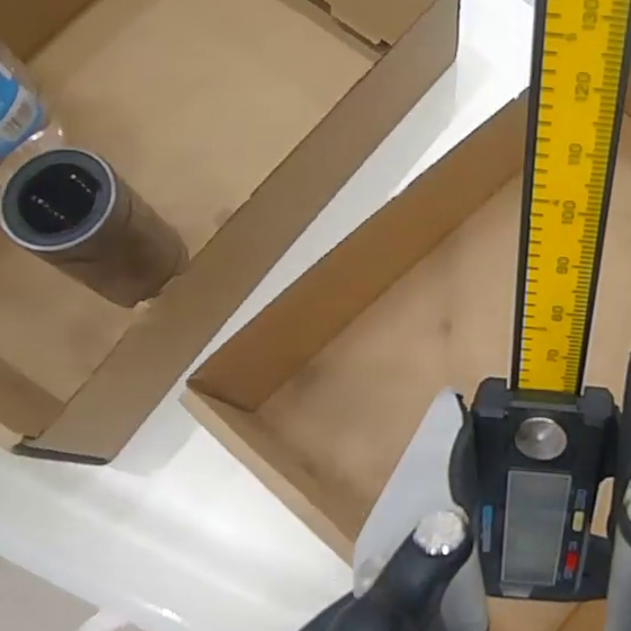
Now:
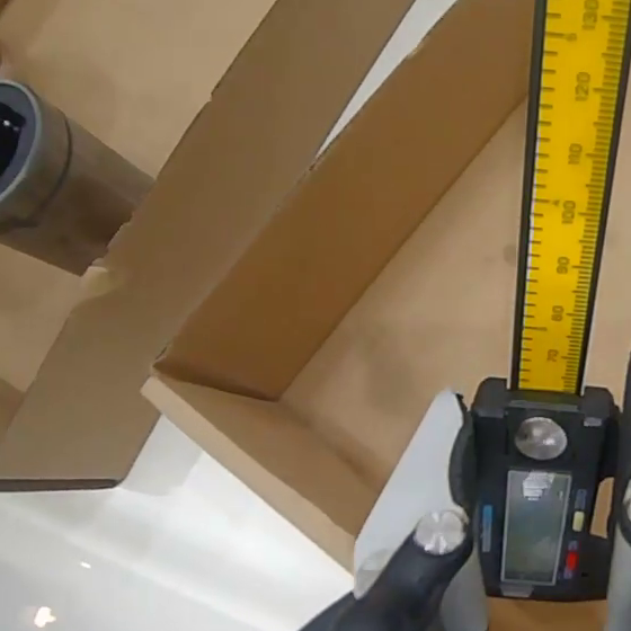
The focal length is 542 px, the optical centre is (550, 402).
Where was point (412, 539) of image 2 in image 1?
on the gripper
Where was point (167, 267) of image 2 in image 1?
[190, 305]
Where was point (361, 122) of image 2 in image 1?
[357, 234]
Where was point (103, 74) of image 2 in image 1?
[131, 129]
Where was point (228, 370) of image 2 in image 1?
[231, 388]
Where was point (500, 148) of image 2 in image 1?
[447, 248]
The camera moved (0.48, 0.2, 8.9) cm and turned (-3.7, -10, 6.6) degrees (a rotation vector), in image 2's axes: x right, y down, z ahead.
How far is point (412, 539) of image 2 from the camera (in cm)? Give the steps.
In image 1: it moves with the camera, so can't triangulate
Depth by eye ≈ 8.6 cm
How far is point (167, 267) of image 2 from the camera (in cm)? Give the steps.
In image 1: (190, 305)
Lens distortion: too large to triangulate
Depth by eye ≈ 18.4 cm
